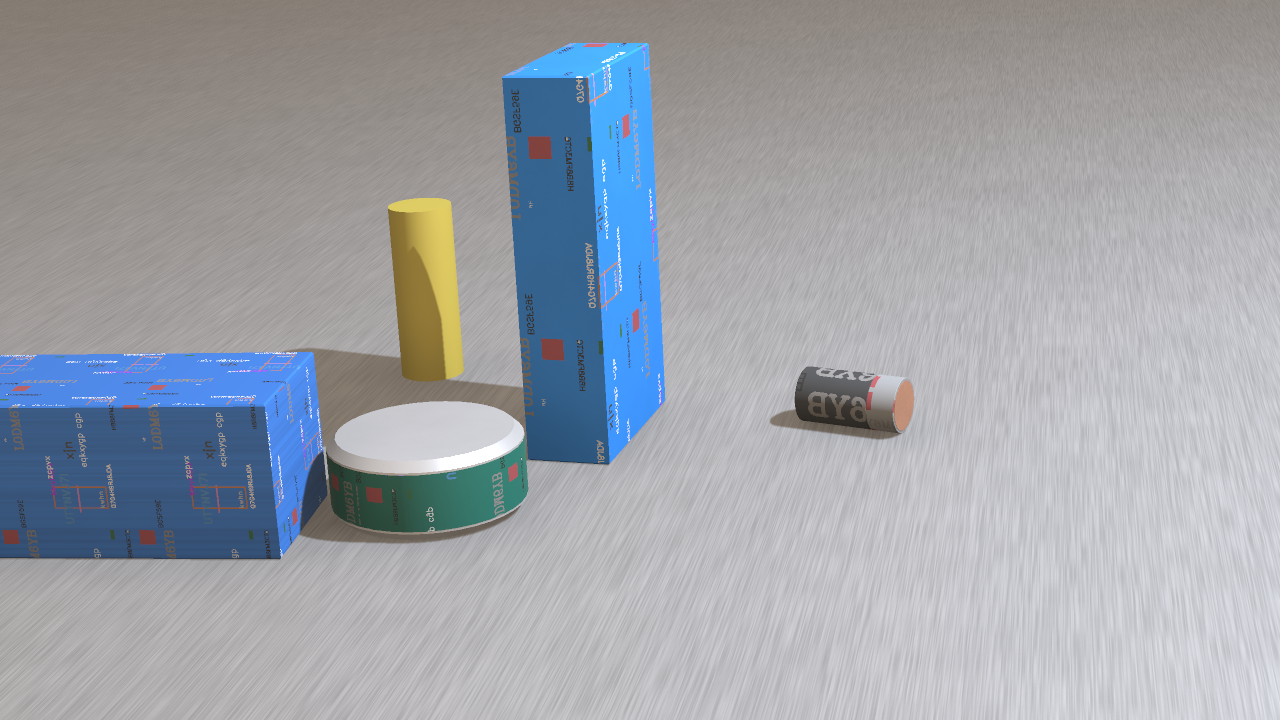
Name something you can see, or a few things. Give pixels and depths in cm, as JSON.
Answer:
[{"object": "cylinder", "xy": [426, 289], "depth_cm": 105.1}, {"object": "box", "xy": [585, 248], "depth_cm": 90.4}]

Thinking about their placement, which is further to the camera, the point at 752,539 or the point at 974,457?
the point at 974,457

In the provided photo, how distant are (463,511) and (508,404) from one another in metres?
0.174

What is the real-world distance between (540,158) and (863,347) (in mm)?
261

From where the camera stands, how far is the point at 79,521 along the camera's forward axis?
2.788ft

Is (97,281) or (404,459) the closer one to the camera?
(404,459)

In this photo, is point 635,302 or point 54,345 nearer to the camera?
point 635,302

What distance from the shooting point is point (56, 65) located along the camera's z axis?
2.192 metres

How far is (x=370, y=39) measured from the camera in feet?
7.431

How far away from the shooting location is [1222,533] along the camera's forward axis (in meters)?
0.823

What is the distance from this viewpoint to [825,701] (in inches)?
27.56

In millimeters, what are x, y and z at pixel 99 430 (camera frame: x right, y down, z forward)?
(-219, 29, 836)

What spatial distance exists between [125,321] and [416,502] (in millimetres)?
421

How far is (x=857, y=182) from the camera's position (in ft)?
4.804

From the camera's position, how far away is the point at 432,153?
163.9 centimetres

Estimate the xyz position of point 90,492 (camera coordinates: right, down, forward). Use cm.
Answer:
(-22.5, 5.4, 84.5)

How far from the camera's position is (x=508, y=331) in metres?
1.146

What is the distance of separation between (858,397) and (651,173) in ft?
0.475
